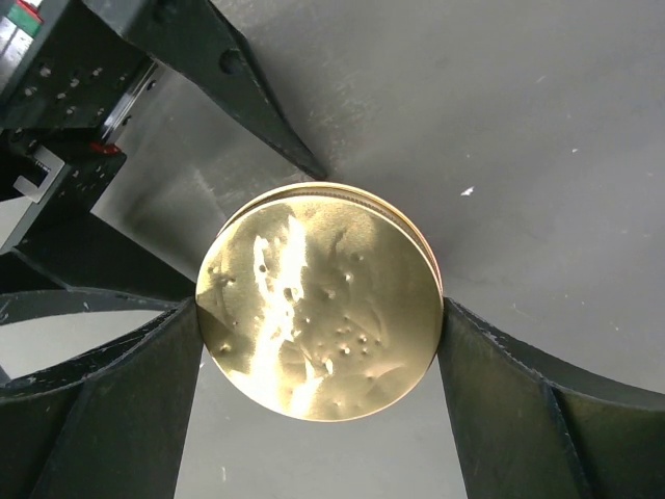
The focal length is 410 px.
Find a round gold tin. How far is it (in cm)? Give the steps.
Pixel: (319, 288)
Edge pixels: (197, 301), (442, 301)
Span in pixels = 442 - 197 = 245 px
Actual span ~ 7.9 cm
Distance from the camera = focal length * actual span / span in pixels = 410 * 7.9 / 245 = 13.2 cm
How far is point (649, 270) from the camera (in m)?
0.20
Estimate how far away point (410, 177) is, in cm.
20.1
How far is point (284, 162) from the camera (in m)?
0.20
